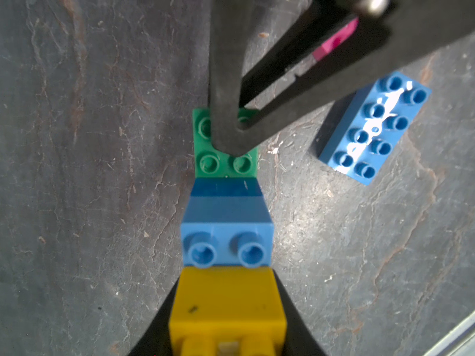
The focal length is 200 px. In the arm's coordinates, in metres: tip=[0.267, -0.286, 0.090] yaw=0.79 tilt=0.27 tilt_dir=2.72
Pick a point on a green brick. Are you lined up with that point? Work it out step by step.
Green brick: pixel (209, 162)
Where the gripper would land: (233, 214)
Offset right in the image ≈ -0.008 m
Offset up in the image ≈ 0.054 m
Image right, in the arm's axes = (cos(yaw), sin(yaw)) = (cos(0.79), sin(0.79)) = (0.704, 0.710)
Image up, in the arm's axes = (-sin(yaw), cos(yaw)) = (-0.710, 0.704)
Move = offset right * image right + offset up * image up = -0.008 * (0.704, 0.710) + 0.054 * (-0.710, 0.704) = (-0.044, 0.032) m
Goal = tip + move = (0.267, -0.286) + (-0.044, 0.032) = (0.223, -0.254) m
Distance to move = sqrt((-0.044)^2 + 0.032^2) = 0.054 m
Lined up (within 0.02 m)? 0.054 >= 0.02, so no
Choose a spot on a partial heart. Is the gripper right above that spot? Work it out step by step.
Partial heart: pixel (227, 212)
Where the gripper would land: (233, 214)
Offset right in the image ≈ 0.003 m
Offset up in the image ≈ 0.041 m
Image right, in the arm's axes = (cos(yaw), sin(yaw)) = (cos(0.79), sin(0.79)) = (0.704, 0.710)
Image up, in the arm's axes = (-sin(yaw), cos(yaw)) = (-0.710, 0.704)
Move = offset right * image right + offset up * image up = 0.003 * (0.704, 0.710) + 0.041 * (-0.710, 0.704) = (-0.027, 0.031) m
Goal = tip + move = (0.267, -0.286) + (-0.027, 0.031) = (0.240, -0.255) m
Distance to move = sqrt((-0.027)^2 + 0.031^2) = 0.041 m
Lined up (within 0.02 m)? 0.041 >= 0.02, so no
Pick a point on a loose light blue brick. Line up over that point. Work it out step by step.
Loose light blue brick: pixel (371, 129)
Where the gripper would land: (233, 214)
Offset right in the image ≈ 0.090 m
Offset up in the image ≈ 0.067 m
Image right, in the arm's axes = (cos(yaw), sin(yaw)) = (cos(0.79), sin(0.79)) = (0.704, 0.710)
Image up, in the arm's axes = (-sin(yaw), cos(yaw)) = (-0.710, 0.704)
Move = offset right * image right + offset up * image up = 0.090 * (0.704, 0.710) + 0.067 * (-0.710, 0.704) = (0.016, 0.111) m
Goal = tip + move = (0.267, -0.286) + (0.016, 0.111) = (0.283, -0.175) m
Distance to move = sqrt(0.016^2 + 0.111^2) = 0.112 m
Lined up before the move (within 0.02 m)? 0.112 >= 0.02, so no
